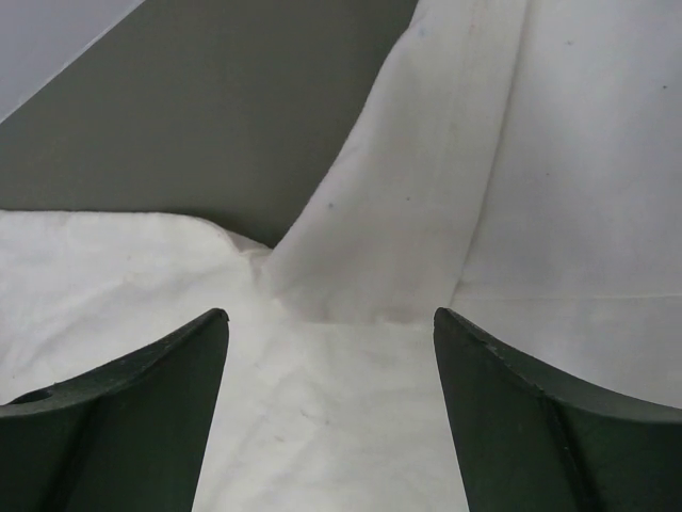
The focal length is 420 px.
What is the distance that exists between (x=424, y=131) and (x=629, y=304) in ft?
0.32

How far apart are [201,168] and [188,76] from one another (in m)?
0.05

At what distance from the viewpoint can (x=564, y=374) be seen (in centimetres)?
9.0

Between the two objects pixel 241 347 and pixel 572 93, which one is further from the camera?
pixel 241 347

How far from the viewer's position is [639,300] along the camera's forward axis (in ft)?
0.45

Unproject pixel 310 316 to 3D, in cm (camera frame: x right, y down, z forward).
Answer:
(-1.4, 2.6, 19.5)

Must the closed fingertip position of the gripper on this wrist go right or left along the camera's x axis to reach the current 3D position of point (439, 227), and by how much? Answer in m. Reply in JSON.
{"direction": "right", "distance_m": 0.043}

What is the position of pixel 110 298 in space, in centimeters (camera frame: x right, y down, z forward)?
(-16.3, 2.7, 29.2)

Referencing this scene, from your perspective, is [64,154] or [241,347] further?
[64,154]

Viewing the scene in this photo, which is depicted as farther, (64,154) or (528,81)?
(64,154)

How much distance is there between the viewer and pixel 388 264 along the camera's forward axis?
18.1 cm

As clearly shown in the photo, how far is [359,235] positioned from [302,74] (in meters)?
0.08

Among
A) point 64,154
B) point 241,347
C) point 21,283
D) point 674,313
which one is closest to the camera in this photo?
point 674,313

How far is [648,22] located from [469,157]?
0.07m

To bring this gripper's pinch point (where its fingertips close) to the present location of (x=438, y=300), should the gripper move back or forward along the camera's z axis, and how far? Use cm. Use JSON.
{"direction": "forward", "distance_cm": 2.2}

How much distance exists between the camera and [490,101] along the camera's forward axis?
15.5cm

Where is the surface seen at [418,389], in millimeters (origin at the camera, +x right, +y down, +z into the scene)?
(34, 56, 181)

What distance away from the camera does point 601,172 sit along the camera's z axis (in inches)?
5.50

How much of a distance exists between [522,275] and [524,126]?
0.05m

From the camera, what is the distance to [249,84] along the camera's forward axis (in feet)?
0.70

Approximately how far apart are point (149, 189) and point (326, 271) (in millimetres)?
145

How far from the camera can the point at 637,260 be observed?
5.39 inches

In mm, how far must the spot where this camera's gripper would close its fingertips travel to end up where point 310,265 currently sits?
45

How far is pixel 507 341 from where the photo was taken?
6.29 inches

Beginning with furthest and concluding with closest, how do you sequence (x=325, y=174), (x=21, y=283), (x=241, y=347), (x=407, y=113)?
(x=21, y=283)
(x=241, y=347)
(x=325, y=174)
(x=407, y=113)

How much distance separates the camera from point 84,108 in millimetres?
289

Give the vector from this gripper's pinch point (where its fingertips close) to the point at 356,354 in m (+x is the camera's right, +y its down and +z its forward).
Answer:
(0.011, 0.024, 0.046)
